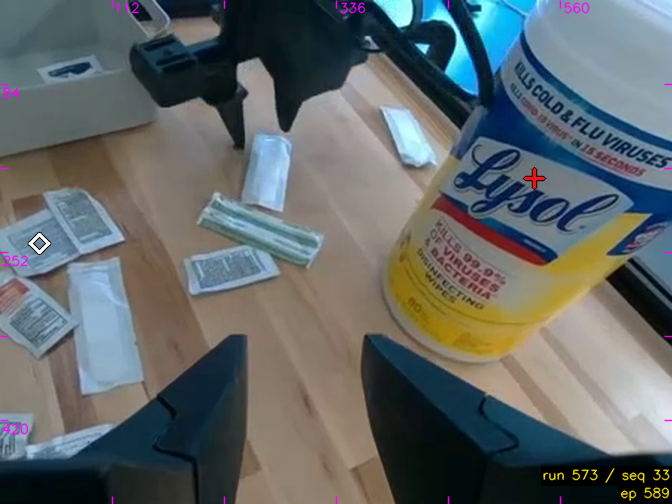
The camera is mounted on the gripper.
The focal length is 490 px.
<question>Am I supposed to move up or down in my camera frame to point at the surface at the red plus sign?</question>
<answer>It has to go up to point at the surface at the red plus sign.</answer>
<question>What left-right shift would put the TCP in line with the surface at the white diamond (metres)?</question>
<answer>I'd say 0.16 m to the left.</answer>
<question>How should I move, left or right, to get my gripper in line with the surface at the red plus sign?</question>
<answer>right</answer>
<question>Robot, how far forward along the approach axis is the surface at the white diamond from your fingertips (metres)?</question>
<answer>Approx. 0.21 m.</answer>
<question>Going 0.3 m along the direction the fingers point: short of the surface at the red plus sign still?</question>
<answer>no</answer>
